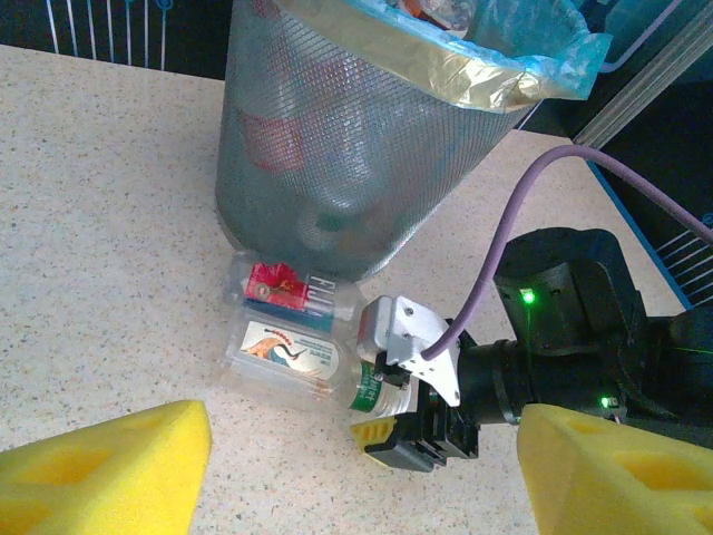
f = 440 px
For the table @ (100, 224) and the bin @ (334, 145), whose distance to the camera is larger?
the table
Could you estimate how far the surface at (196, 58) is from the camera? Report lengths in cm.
about 54.0cm
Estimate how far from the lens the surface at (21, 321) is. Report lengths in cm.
about 33.1cm
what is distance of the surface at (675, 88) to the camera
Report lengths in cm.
about 73.7cm
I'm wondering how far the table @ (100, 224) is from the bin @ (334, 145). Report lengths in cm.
about 25.3cm
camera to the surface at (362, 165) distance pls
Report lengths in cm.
about 29.6cm
